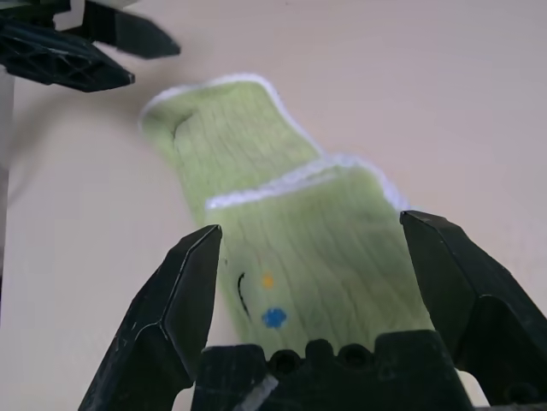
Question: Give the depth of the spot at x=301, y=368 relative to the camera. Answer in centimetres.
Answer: 6.0

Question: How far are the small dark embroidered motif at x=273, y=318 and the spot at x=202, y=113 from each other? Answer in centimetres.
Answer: 20.4

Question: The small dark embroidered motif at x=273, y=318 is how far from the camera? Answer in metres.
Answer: 0.189

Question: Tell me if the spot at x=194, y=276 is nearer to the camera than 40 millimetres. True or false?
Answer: False.

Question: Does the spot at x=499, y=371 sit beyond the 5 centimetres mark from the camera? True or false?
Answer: True.

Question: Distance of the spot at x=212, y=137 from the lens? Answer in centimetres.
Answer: 29.1

